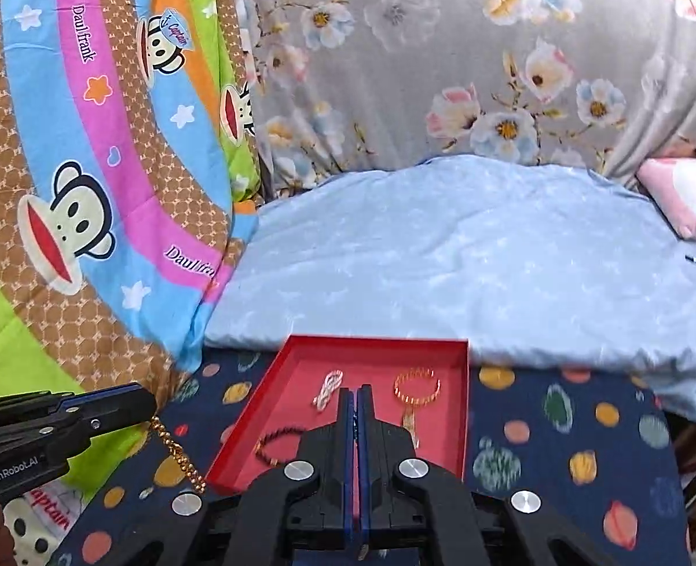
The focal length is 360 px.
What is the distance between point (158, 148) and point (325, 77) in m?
0.577

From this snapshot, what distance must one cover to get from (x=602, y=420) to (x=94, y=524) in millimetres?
628

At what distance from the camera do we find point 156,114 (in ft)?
2.265

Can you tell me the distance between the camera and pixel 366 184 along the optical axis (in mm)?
1073

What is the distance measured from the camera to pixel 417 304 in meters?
0.526

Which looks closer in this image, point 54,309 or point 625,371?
point 625,371

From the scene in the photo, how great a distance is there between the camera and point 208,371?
528 millimetres

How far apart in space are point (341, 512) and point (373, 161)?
119.5 cm

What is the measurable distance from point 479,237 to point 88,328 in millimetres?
731

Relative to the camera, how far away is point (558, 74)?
2.554 ft

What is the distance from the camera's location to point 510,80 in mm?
851

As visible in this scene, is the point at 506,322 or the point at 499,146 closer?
the point at 506,322

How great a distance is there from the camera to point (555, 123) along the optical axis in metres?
0.882

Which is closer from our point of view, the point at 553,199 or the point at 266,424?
the point at 266,424

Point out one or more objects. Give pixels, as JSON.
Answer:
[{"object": "gold chain", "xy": [178, 452]}]

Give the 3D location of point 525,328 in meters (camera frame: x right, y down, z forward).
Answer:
(0.238, 0.058, 0.437)

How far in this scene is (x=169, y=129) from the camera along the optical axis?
72.0 centimetres

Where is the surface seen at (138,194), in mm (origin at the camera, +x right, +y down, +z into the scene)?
(-423, -185, 622)
